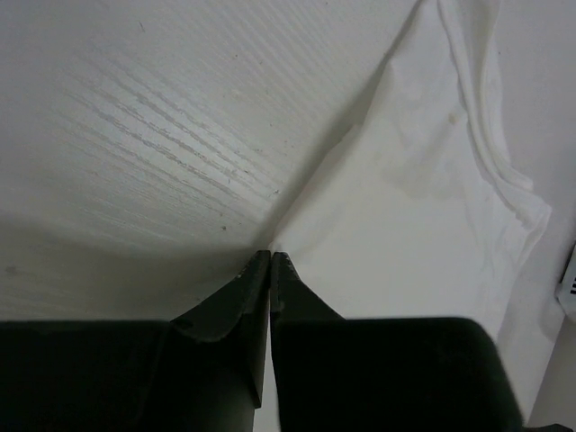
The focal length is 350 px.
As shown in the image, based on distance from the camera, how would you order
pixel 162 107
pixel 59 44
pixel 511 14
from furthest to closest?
pixel 511 14 > pixel 162 107 > pixel 59 44

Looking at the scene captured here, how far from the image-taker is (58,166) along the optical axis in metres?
0.10

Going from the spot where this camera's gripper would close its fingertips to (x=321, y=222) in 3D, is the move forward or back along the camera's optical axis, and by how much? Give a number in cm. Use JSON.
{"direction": "forward", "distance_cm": 2.1}

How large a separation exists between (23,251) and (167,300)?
0.158ft

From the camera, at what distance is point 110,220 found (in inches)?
4.35

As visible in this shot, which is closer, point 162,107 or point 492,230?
point 162,107

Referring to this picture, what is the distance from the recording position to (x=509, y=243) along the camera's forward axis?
0.36 m

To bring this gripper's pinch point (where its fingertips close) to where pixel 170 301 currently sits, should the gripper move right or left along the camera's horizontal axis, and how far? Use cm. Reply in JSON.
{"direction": "left", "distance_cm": 3.6}

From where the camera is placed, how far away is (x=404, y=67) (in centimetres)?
18.6

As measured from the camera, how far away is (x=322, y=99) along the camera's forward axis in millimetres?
156

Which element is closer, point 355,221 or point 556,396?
point 355,221

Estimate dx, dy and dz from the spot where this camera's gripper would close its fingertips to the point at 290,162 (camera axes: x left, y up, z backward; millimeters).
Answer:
(-9, 42, -3)

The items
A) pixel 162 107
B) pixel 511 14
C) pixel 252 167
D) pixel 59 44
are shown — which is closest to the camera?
pixel 59 44

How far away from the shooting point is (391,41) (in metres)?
0.18

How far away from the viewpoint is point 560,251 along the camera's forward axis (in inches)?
20.42

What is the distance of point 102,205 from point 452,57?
0.22 meters

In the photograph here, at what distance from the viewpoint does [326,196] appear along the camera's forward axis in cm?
16.8

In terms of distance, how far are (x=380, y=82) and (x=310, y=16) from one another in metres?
0.05

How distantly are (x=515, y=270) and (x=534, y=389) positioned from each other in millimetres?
385

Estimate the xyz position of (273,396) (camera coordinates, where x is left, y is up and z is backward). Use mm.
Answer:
(1, -29, -57)

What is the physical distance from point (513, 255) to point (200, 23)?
393 mm

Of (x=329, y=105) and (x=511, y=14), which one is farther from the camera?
(x=511, y=14)

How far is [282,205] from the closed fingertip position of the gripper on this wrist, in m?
0.02

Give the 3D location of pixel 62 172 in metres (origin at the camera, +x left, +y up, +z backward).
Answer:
(0.063, 0.014, -0.100)

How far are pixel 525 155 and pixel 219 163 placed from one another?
334 mm

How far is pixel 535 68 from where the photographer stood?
0.31 metres

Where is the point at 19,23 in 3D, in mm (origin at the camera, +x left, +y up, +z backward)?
(66, 49, -87)
